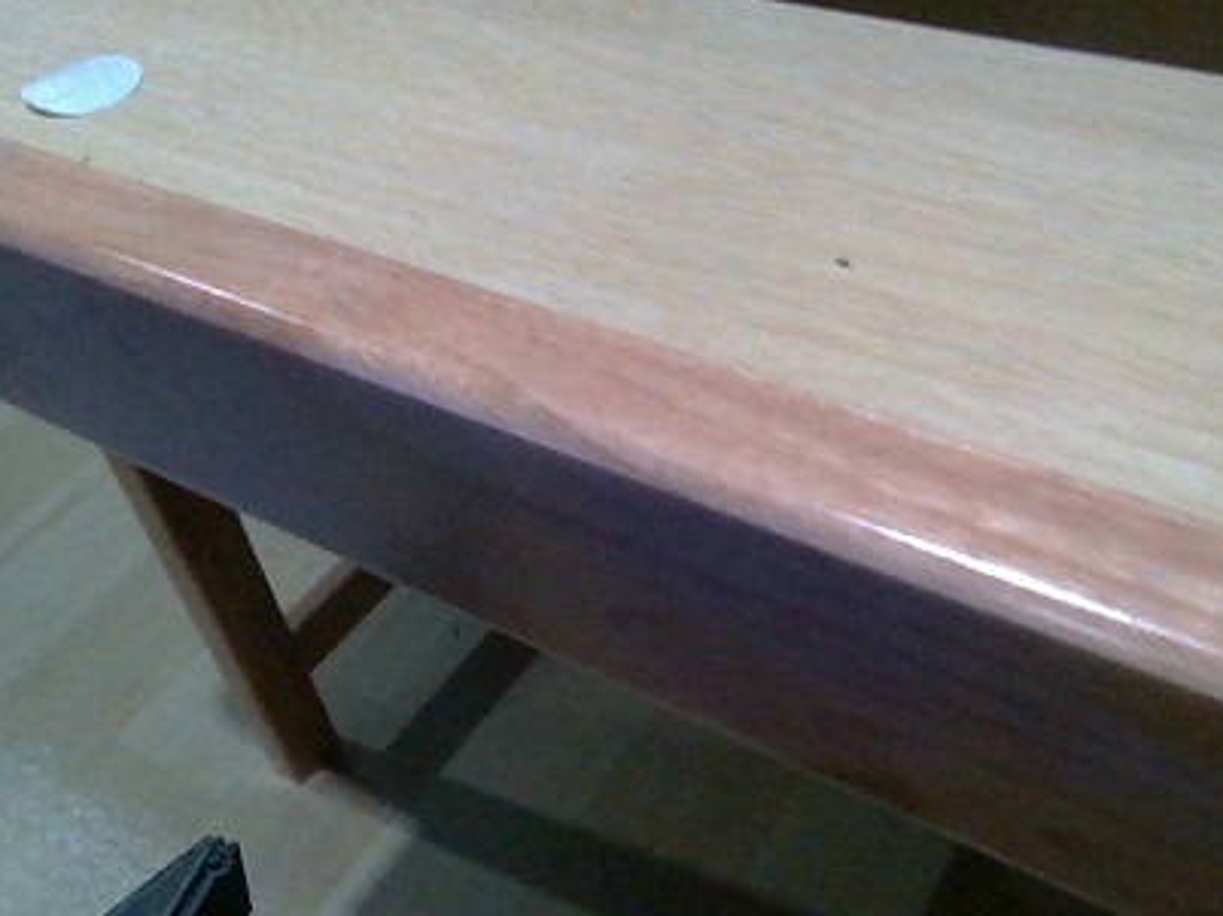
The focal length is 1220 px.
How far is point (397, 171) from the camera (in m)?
0.214
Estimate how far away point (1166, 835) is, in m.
0.114
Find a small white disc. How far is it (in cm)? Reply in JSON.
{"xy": [86, 83], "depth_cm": 24.9}
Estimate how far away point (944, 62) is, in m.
0.225
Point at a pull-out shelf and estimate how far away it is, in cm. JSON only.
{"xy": [874, 269], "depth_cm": 18.4}
